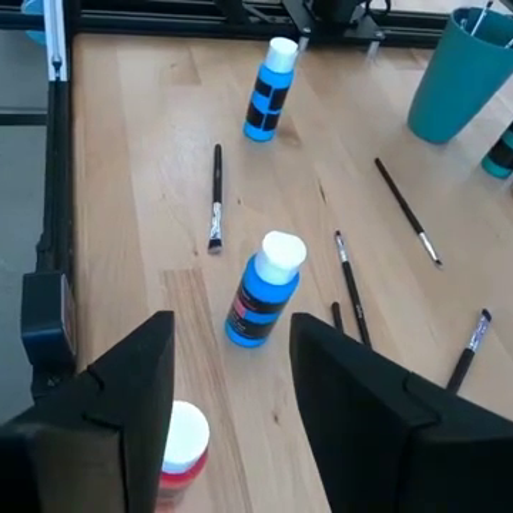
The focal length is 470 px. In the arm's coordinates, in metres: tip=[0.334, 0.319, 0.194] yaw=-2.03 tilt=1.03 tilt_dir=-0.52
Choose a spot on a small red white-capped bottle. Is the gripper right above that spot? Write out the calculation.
Small red white-capped bottle: at (188, 428)
Where the gripper would land: (195, 457)
Error right in the image ≈ -0.003 m
Error up in the image ≈ 0.011 m
Image right, in the arm's axes = (cos(yaw), sin(yaw)) = (cos(-2.03), sin(-2.03)) = (-0.443, -0.896)
Image up, in the arm's axes = (-sin(yaw), cos(yaw)) = (0.896, -0.443)
Move = error right * image right + error up * image up = -0.003 * (-0.443, -0.896) + 0.011 * (0.896, -0.443) = (0.011, -0.002) m
New position = tip + move = (0.334, 0.319) + (0.011, -0.002) = (0.345, 0.317) m
Distance to move = sqrt(0.011^2 + (-0.002)^2) = 0.011 m
Lined up (within 0.02 m)? 0.011 < 0.02, so yes
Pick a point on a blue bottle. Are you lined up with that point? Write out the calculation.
Blue bottle: at (268, 285)
Where the gripper would land: (195, 457)
Error right in the image ≈ 0.047 m
Error up in the image ≈ 0.107 m
Image right, in the arm's axes = (cos(yaw), sin(yaw)) = (cos(-2.03), sin(-2.03)) = (-0.443, -0.896)
Image up, in the arm's axes = (-sin(yaw), cos(yaw)) = (0.896, -0.443)
Move = error right * image right + error up * image up = 0.047 * (-0.443, -0.896) + 0.107 * (0.896, -0.443) = (0.075, -0.090) m
New position = tip + move = (0.334, 0.319) + (0.075, -0.090) = (0.409, 0.229) m
Distance to move = sqrt(0.075^2 + (-0.090)^2) = 0.117 m
Lined up (within 0.02 m)? 0.117 >= 0.02, so no
